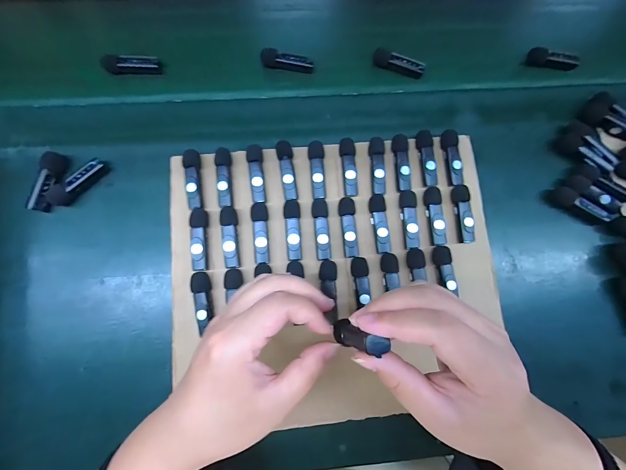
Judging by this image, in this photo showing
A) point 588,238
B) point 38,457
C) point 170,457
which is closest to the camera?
point 170,457

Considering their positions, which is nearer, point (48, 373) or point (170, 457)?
point (170, 457)

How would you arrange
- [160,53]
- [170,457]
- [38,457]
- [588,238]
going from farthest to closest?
[160,53]
[588,238]
[38,457]
[170,457]

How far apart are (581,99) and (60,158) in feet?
2.019

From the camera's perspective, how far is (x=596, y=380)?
31.7 cm

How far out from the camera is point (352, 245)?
308 millimetres

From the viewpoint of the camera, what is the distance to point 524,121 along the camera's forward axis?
358mm

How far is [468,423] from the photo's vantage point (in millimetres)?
159

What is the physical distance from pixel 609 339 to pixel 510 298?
0.120 m

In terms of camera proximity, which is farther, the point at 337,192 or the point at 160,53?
the point at 160,53

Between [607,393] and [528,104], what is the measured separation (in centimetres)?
34.1

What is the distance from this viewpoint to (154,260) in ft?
1.032

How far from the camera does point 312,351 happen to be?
192 mm

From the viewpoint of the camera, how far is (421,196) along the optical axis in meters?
0.330

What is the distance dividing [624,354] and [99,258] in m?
0.584

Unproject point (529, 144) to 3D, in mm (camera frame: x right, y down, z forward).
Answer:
(267, -112, 355)

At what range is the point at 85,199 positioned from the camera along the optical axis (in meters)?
0.318

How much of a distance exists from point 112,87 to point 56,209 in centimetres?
35.1

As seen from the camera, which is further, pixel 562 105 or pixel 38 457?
pixel 562 105

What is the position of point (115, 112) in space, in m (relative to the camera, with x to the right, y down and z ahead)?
(-0.234, -0.145, 0.343)

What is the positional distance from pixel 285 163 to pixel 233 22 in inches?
12.16

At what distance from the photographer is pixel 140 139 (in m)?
0.341

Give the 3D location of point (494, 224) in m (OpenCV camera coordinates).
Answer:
(0.206, -0.012, 0.327)
